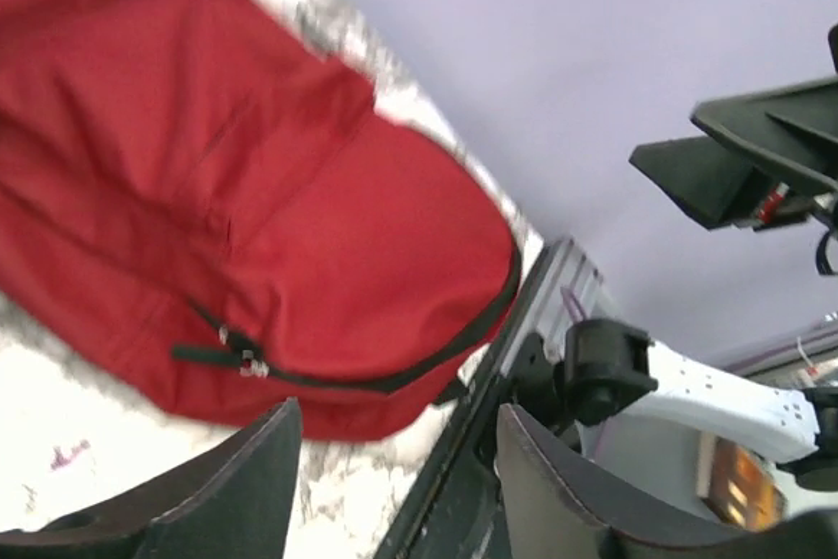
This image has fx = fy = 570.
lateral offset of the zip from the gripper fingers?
It's 10.4cm to the left.
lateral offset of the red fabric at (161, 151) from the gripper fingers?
It's 15.3cm to the left.
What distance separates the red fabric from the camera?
34.3cm from the camera.
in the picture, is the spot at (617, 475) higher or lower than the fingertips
The spot at (617, 475) is lower in the picture.
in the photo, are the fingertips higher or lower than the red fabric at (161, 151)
In the photo, the fingertips appear lower than the red fabric at (161, 151).
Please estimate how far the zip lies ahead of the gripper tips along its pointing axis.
13.5cm from the fingertips.
